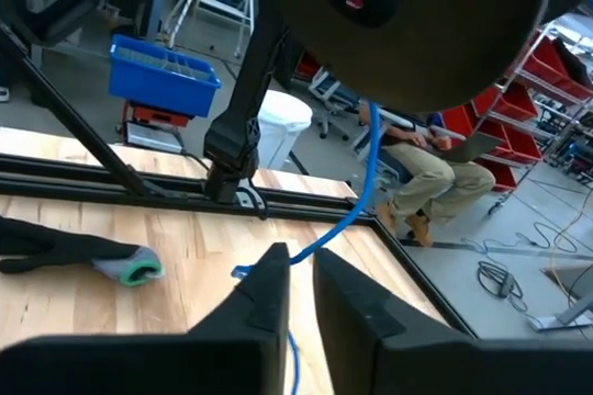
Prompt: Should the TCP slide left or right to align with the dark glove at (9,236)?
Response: left

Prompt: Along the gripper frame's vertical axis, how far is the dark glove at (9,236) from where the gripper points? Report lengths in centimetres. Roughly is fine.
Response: 13 centimetres down

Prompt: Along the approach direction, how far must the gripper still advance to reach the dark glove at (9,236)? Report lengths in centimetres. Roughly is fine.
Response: about 27 centimetres

